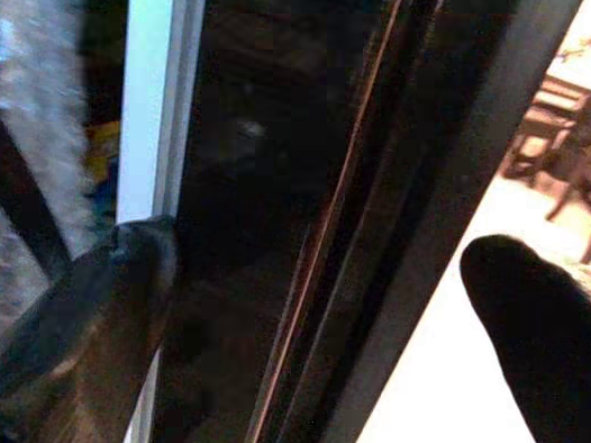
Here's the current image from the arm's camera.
The point at (x=417, y=172) is how far from the camera? Answer: It's roughly 8.8 cm from the lens.
What's the depth to the point at (x=415, y=18)? Answer: Its depth is about 7.5 cm.
Is the point at (x=185, y=395) more in the foreground than the point at (x=196, y=127)? Return a boolean. Answer: False
If I drew a straight line from the point at (x=417, y=172) to the point at (x=185, y=395), how long would it be? Answer: My estimate is 8.7 cm.
At what distance from the camera does the point at (x=128, y=372) appear? Answer: I'd estimate 7.3 cm.
How far does the point at (x=335, y=143) lie from the point of view of this shot? Answer: That's 8.4 cm.
Along the viewing direction, how far away is the point at (x=199, y=137)? Answer: 8.8 cm from the camera.
Straight-line distance, the point at (x=415, y=18) to the point at (x=196, y=127)? Answer: Just about 4.5 cm.
